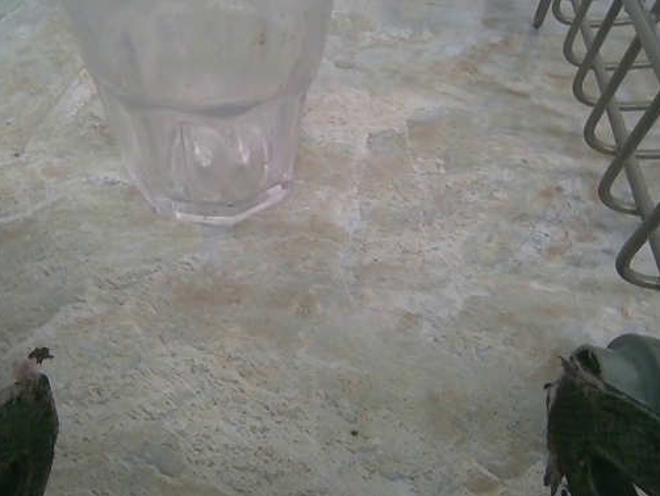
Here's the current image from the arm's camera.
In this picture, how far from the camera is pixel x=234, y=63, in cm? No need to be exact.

Approximately 13cm

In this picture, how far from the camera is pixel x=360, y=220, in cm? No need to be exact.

Approximately 20cm

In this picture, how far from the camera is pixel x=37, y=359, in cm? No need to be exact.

Approximately 14cm

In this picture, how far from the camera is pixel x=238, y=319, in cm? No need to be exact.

Approximately 16cm

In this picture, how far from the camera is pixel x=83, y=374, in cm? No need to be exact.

Approximately 14cm

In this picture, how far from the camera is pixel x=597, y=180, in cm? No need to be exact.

Approximately 22cm

